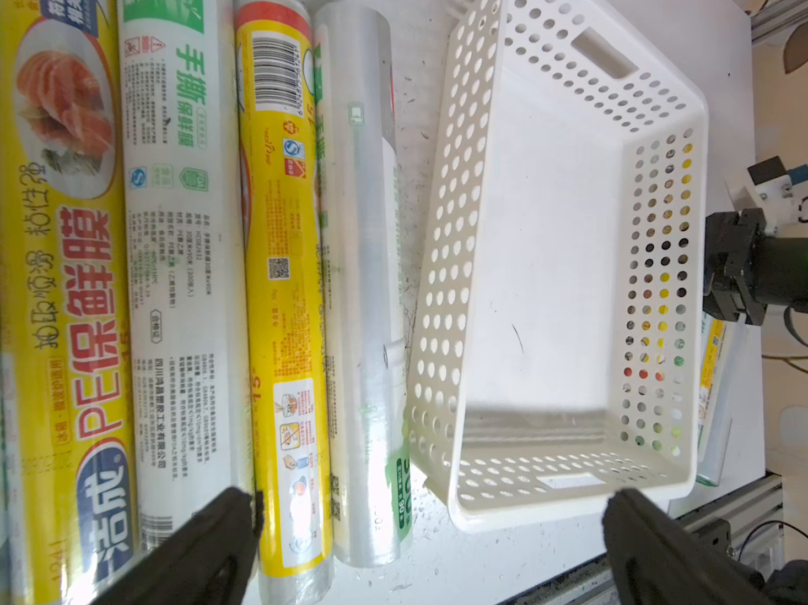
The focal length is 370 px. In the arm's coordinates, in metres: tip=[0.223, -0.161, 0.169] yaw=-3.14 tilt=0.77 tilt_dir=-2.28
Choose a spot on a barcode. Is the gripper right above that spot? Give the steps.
Barcode: pixel (279, 270)
Going straight down, the gripper lands at: (312, 416)
Offset right in the image ≈ -0.019 m
Offset up in the image ≈ 0.072 m
Image right, in the arm's axes = (cos(yaw), sin(yaw)) = (cos(-3.14), sin(-3.14)) = (-1.000, -0.002)
Image up, in the arm's axes = (-sin(yaw), cos(yaw)) = (0.002, -1.000)
Move = offset right * image right + offset up * image up = -0.019 * (-1.000, -0.002) + 0.072 * (0.002, -1.000) = (0.019, -0.072) m
New position = tip + move = (0.223, -0.161) + (0.019, -0.072) = (0.242, -0.233) m
Length of the move = sqrt(0.019^2 + (-0.072)^2) = 0.074 m
Lined up (within 0.02 m)? 0.074 >= 0.02, so no
